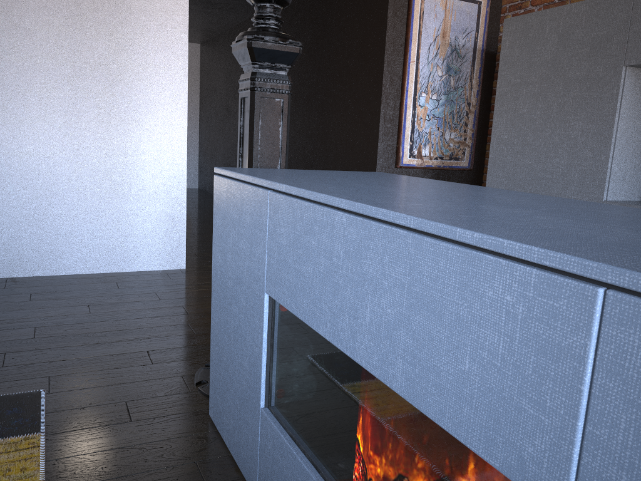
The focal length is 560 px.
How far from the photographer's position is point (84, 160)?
3496 millimetres

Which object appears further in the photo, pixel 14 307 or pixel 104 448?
pixel 14 307

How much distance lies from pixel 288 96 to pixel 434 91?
2.80 meters

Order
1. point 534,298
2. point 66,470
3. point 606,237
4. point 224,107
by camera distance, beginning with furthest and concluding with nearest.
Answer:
point 224,107 → point 66,470 → point 606,237 → point 534,298

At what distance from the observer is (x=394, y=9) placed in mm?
4236

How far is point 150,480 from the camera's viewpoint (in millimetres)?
1519

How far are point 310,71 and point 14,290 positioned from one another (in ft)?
11.3

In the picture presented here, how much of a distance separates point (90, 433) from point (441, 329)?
1418 mm

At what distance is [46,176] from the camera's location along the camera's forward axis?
342 cm

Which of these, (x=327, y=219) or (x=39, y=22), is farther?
(x=39, y=22)

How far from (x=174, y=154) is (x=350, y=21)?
80.9 inches

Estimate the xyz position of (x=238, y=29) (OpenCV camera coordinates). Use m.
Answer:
(-1.11, -2.88, 7.47)

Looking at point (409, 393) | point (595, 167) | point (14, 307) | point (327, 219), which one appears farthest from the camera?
point (595, 167)

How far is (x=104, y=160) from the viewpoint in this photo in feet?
11.6

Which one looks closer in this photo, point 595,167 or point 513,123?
point 595,167

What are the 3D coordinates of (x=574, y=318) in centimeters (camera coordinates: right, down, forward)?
(25, 7, 55)

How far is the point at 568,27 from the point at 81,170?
121 inches

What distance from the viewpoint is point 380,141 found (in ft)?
14.4

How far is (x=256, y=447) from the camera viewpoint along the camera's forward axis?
4.70 ft

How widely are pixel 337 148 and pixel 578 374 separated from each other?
15.0 ft

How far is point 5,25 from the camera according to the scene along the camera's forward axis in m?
3.18

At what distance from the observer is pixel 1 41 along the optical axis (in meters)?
3.19

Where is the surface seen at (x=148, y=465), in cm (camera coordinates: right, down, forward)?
(-49, 63, 159)
